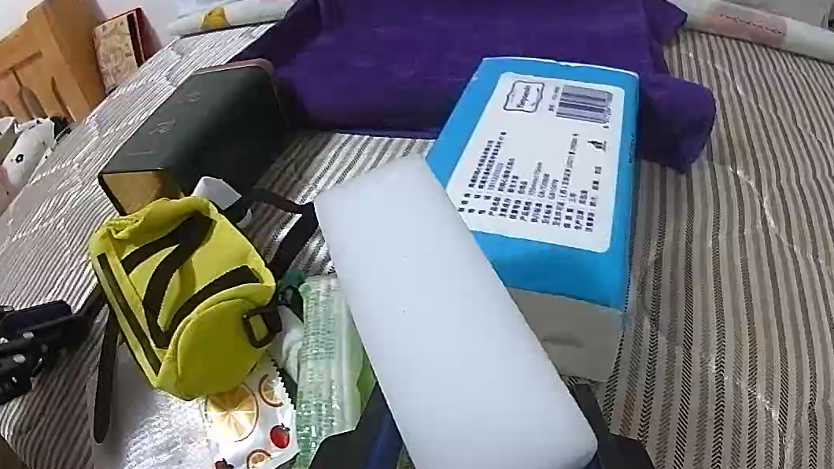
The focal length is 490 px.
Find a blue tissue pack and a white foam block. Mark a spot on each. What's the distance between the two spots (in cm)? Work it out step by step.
Blue tissue pack: pixel (532, 154), depth ≈ 19.4 cm
White foam block: pixel (492, 427), depth ≈ 7.9 cm
Gap across the image ≈ 7.7 cm
Depth gap = 19.4 - 7.9 = 11.5 cm
Total distance = √(gap across the image² + depth gap²) = √(7.7² + 11.5²) = 13.8 cm
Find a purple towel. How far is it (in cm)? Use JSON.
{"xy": [383, 58], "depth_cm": 38.1}
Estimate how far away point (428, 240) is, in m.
0.099
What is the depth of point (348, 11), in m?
0.439
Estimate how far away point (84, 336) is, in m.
0.225
